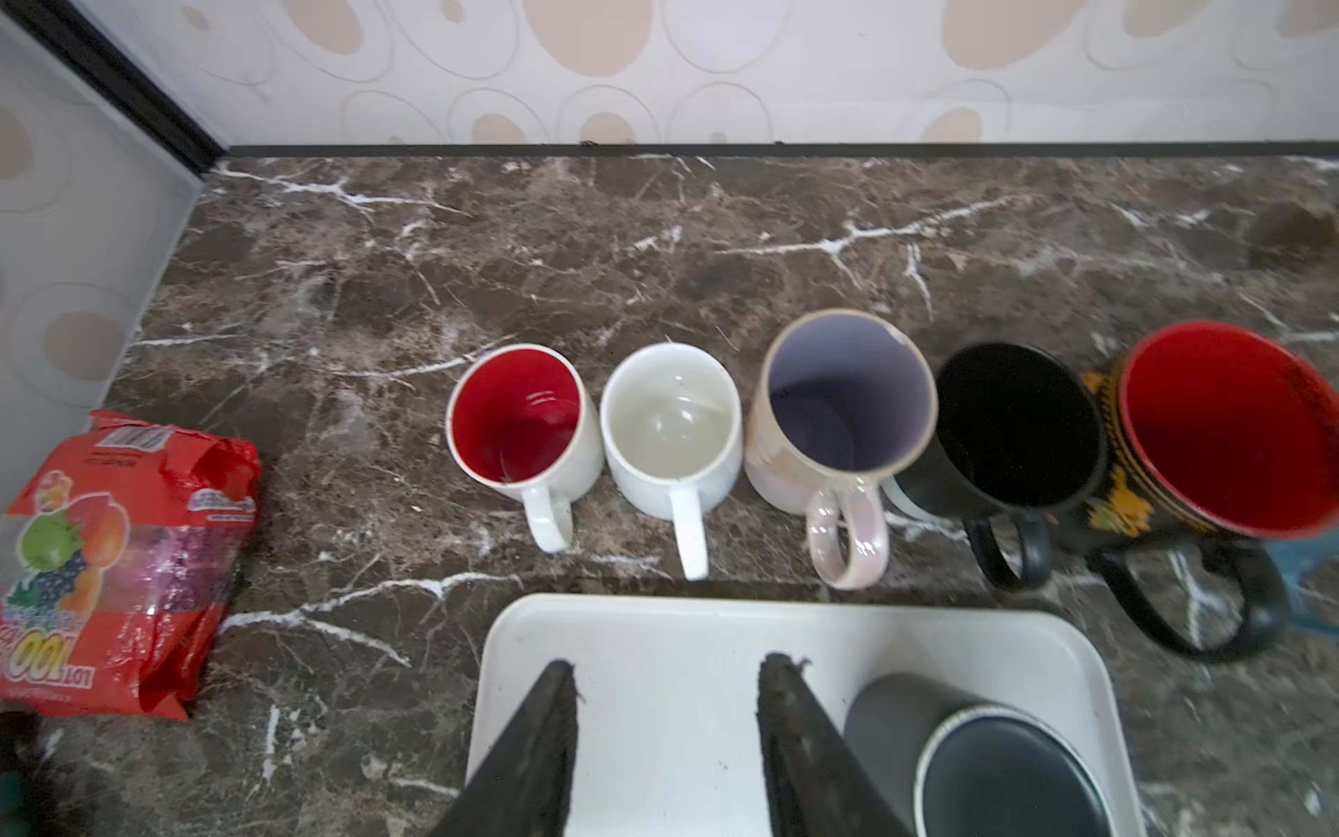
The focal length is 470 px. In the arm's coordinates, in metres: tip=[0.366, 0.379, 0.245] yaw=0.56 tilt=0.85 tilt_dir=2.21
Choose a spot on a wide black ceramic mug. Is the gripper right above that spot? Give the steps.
Wide black ceramic mug: pixel (1220, 413)
Going straight down, the gripper lands at: (697, 632)
Error right in the picture ≈ 0.306 m
Error up in the picture ≈ 0.108 m
Picture right, in the arm's axes = (cos(yaw), sin(yaw)) = (cos(0.56), sin(0.56)) = (0.847, 0.531)
Picture up, in the arm's axes = (-sin(yaw), cos(yaw)) = (-0.531, 0.847)
Move = error right × picture right + error up × picture up = 0.306 × (0.847, 0.531) + 0.108 × (-0.531, 0.847) = (0.202, 0.254) m
New position = tip + move = (0.366, 0.379) + (0.202, 0.254) = (0.568, 0.633) m
Distance to move = √(0.202² + 0.254²) = 0.325 m
Lined up (within 0.02 m)? 0.325 ≥ 0.02, so no
